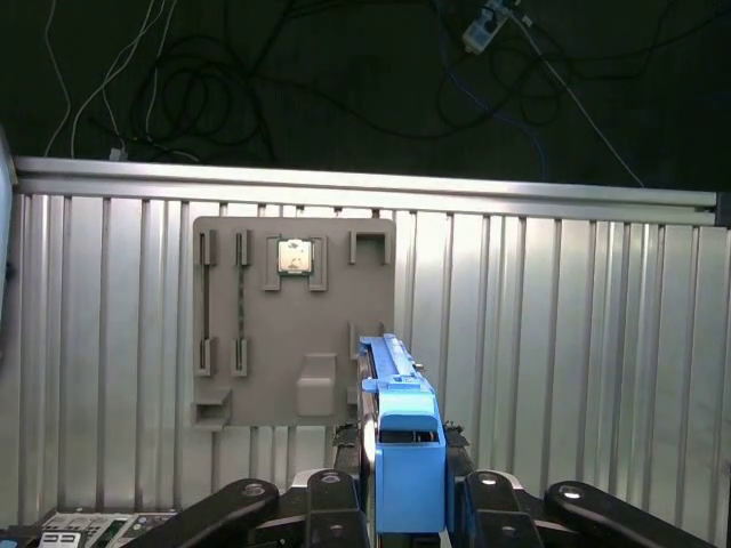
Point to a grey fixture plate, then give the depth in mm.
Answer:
[291, 331], 471 mm

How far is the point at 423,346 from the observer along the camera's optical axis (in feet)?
1.601

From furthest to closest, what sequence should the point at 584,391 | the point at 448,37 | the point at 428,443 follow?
the point at 448,37, the point at 584,391, the point at 428,443

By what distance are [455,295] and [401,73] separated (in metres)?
1.016

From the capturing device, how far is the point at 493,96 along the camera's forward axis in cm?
131.8

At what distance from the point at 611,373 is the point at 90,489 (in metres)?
0.578

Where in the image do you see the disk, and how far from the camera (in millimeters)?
[394, 378], 165 millimeters

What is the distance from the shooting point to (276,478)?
48.2cm

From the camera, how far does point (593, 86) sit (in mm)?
1332

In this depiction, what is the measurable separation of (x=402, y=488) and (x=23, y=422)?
50.6cm

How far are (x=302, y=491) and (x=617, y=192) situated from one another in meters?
0.503

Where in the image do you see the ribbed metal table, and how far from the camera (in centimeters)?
[548, 344], 49.6 centimeters

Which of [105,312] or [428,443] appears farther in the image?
[105,312]

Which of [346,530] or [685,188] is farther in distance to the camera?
[685,188]

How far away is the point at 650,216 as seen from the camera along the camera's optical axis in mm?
497

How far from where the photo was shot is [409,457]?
132 millimetres

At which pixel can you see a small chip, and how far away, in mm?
(295, 257), 457 mm

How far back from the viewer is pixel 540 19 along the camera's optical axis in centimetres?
131.3

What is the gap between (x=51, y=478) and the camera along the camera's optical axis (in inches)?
18.42

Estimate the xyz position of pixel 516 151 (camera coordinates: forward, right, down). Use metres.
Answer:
(1.330, 0.447, -0.379)

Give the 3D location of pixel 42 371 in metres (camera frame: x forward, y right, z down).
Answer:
(0.467, -0.337, 0.096)
